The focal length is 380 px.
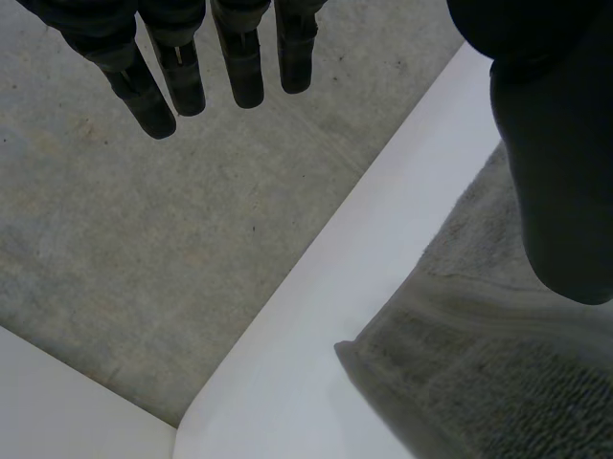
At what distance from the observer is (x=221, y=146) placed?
645 mm

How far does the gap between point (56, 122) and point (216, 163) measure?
0.251 metres

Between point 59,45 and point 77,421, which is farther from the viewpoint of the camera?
point 59,45

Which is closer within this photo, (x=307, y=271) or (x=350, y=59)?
(x=307, y=271)

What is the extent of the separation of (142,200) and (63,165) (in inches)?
4.98

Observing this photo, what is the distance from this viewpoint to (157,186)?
2.044ft

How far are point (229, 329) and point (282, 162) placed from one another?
1.026 feet

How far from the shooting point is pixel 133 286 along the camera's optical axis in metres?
0.622

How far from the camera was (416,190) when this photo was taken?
444mm

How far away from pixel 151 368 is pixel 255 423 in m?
0.321

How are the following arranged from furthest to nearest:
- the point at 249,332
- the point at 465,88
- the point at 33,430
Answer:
the point at 249,332 > the point at 465,88 > the point at 33,430

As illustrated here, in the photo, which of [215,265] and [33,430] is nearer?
[33,430]

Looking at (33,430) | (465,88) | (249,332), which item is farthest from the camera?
(249,332)

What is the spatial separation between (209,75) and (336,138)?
0.809 feet

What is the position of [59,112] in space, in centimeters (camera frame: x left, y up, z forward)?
(38.7, 18.8, 58.2)

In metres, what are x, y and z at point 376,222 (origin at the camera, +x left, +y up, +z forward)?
(-0.089, 0.013, 0.483)

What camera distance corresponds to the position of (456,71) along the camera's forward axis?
0.658 metres

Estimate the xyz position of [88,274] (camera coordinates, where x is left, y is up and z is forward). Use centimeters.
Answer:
(35.4, -6.9, 60.4)

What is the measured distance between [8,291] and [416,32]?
839mm

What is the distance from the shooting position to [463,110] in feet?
1.647

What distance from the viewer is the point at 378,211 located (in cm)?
50.1

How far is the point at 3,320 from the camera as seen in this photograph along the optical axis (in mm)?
578

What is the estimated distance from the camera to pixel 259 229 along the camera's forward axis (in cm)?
66.9
